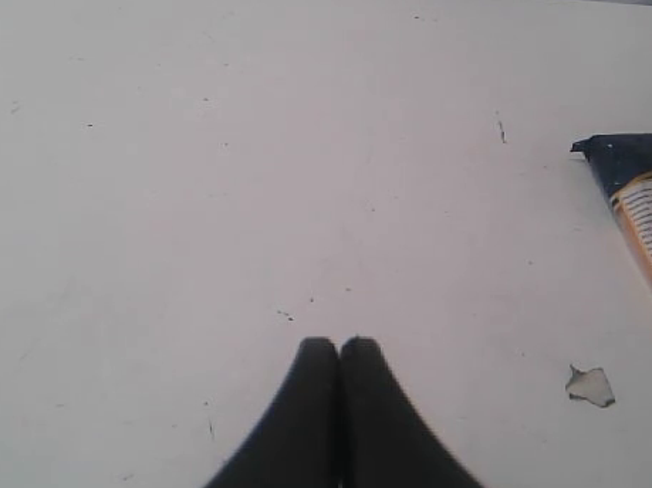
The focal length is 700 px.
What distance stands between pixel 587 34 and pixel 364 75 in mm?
207

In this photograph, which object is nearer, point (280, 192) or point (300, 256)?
point (300, 256)

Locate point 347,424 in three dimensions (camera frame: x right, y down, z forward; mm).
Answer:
(3, 23, 91)

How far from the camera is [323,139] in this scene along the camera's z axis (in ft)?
1.458

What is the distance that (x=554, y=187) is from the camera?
0.415 metres

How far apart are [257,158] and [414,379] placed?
0.599 ft

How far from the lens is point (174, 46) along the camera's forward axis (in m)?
0.533

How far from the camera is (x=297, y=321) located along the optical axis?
0.328 meters

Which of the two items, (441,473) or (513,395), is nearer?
(441,473)

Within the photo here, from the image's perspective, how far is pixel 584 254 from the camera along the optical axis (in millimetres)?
372

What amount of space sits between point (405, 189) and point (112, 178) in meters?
0.170

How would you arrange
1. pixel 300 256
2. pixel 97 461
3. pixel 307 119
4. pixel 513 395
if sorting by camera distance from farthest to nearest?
1. pixel 307 119
2. pixel 300 256
3. pixel 513 395
4. pixel 97 461

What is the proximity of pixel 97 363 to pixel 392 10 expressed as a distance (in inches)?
16.54

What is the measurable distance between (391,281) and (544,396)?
89 millimetres

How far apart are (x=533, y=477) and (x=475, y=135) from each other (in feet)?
0.798

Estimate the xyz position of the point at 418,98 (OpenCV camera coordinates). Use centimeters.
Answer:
(6.5, -10.3, 48.9)

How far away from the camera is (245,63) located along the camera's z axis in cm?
51.8

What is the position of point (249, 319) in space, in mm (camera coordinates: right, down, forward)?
(-35, 35, 326)

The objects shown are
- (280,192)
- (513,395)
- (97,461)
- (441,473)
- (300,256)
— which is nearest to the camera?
(441,473)

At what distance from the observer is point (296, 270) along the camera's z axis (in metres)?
0.353

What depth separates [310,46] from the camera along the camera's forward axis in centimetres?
54.5

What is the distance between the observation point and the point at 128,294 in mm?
336

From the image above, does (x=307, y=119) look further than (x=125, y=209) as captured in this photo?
Yes
